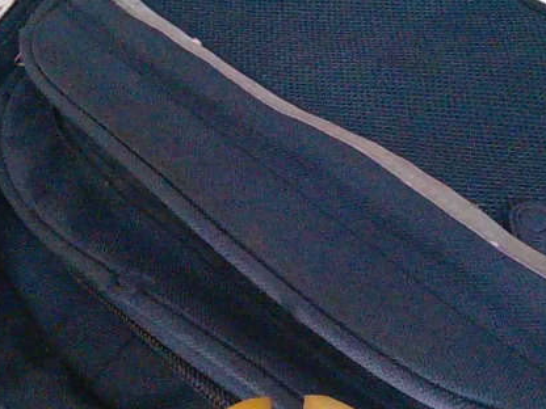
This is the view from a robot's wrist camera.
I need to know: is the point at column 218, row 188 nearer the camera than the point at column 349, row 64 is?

Yep

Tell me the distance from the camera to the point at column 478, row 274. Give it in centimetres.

12.5 centimetres

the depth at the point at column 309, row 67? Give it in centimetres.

17.5 centimetres

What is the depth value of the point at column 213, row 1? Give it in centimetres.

19.4 centimetres

